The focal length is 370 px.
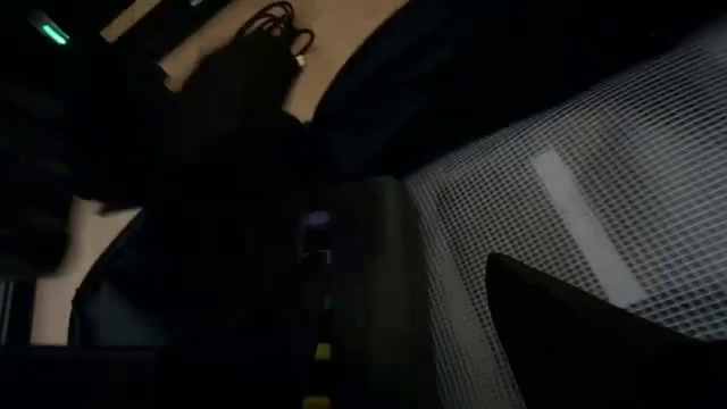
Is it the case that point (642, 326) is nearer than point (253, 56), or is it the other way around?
point (642, 326)

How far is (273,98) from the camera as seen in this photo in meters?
0.145

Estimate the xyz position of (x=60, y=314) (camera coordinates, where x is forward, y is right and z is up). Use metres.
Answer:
(0.352, -0.296, -0.102)

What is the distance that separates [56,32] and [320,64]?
21.2 cm

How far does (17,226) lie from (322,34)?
0.943 feet

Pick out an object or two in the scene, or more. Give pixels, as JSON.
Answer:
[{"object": "white mesh", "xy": [591, 193]}]

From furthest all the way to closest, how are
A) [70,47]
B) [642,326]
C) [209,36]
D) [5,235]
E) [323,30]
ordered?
[209,36]
[323,30]
[70,47]
[5,235]
[642,326]

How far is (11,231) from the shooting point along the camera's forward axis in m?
0.115

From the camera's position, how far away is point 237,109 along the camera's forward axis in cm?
13.7

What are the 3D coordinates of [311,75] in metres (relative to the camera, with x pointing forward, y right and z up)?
(0.324, -0.048, 0.117)

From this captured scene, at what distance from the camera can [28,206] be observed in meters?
0.120

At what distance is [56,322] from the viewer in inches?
13.77

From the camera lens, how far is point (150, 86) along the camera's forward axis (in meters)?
0.163

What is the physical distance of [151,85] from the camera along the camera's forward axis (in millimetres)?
164

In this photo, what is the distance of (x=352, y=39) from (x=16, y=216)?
0.272 m

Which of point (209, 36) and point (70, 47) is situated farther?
point (209, 36)

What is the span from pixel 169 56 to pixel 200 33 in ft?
0.165

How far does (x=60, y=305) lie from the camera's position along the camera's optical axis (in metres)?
0.357
